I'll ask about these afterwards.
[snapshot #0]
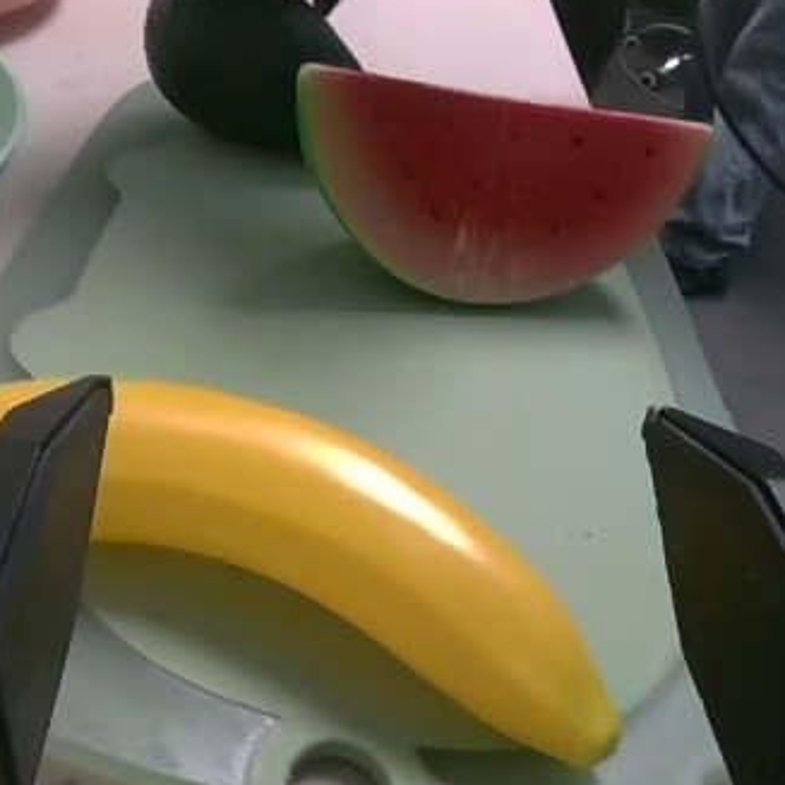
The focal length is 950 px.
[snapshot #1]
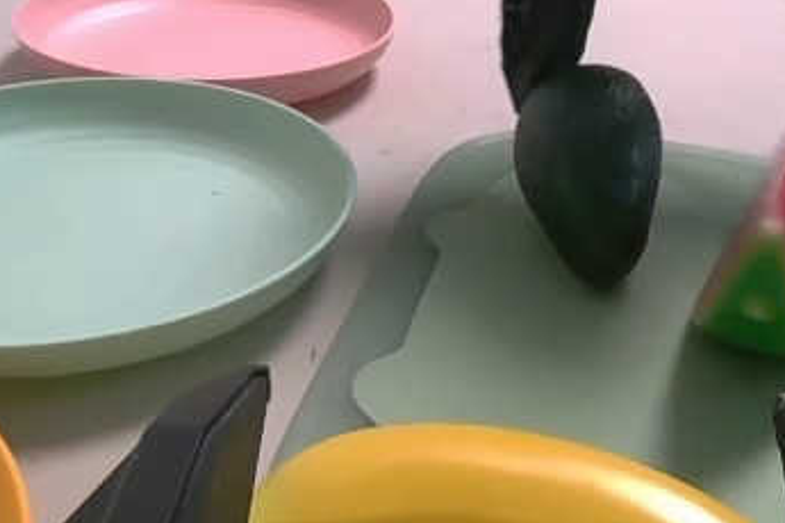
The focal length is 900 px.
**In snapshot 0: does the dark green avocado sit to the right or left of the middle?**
Left.

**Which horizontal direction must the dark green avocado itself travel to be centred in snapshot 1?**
Left.

